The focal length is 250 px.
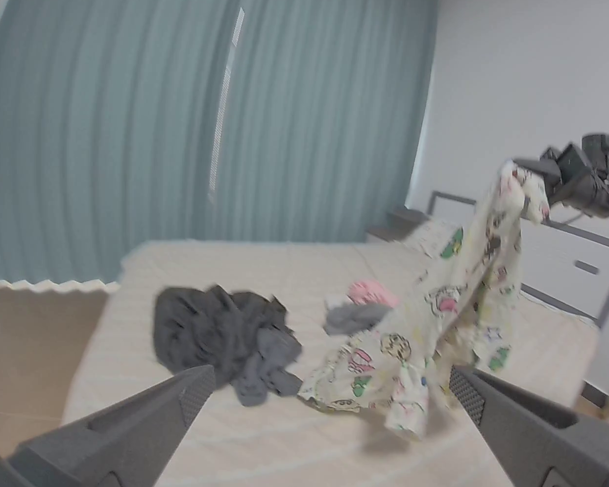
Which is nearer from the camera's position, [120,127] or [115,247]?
[120,127]

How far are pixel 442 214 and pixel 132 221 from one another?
2.201 metres

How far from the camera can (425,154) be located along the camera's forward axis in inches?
79.09

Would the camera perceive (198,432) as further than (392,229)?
No

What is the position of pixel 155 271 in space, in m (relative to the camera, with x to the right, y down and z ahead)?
(-0.592, 0.111, 0.935)

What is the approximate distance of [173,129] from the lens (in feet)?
4.428

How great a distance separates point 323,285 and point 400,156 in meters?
1.562

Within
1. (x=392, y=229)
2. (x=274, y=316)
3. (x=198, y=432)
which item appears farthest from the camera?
(x=392, y=229)

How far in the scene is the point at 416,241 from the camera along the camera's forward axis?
169.5 centimetres

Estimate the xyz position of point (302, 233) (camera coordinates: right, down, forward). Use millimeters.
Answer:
(-16, -74, 1911)

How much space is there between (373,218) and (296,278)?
1288 mm

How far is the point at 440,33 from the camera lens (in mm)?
1701

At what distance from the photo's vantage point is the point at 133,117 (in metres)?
1.239

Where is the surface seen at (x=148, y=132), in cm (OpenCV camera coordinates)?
(-92.6, -64.4, 130.1)

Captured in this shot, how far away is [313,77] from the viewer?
155.1 cm

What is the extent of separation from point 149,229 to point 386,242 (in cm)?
172.5

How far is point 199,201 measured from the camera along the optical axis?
60.52 inches

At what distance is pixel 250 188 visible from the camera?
165.4 centimetres

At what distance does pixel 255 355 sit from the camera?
507 millimetres

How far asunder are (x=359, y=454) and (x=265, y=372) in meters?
0.234

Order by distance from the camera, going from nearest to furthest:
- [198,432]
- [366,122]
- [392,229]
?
1. [198,432]
2. [366,122]
3. [392,229]

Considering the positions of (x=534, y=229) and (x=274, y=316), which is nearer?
(x=274, y=316)

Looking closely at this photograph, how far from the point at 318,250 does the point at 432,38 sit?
2225 millimetres
